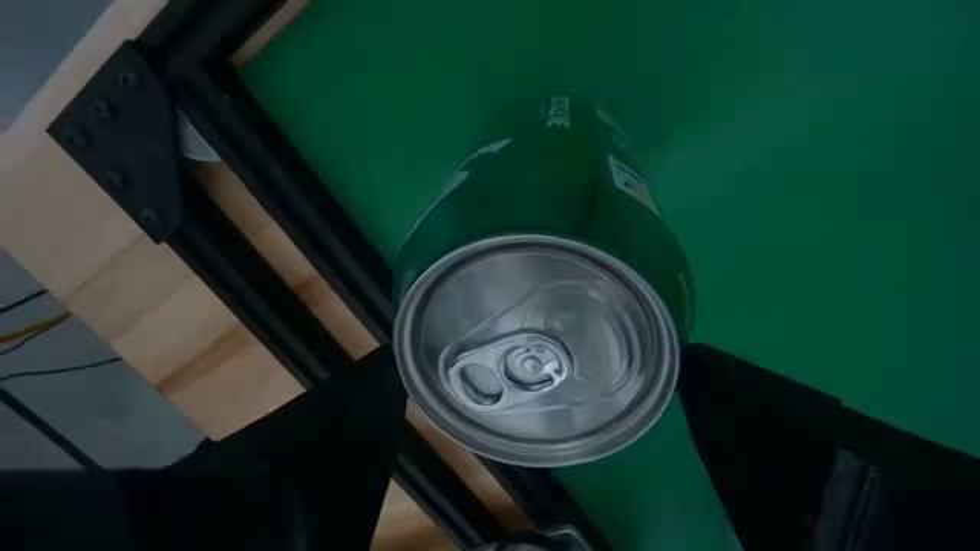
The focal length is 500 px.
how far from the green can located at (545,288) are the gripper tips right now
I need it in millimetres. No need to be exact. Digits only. 27
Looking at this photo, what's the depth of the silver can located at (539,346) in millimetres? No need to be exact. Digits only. 92
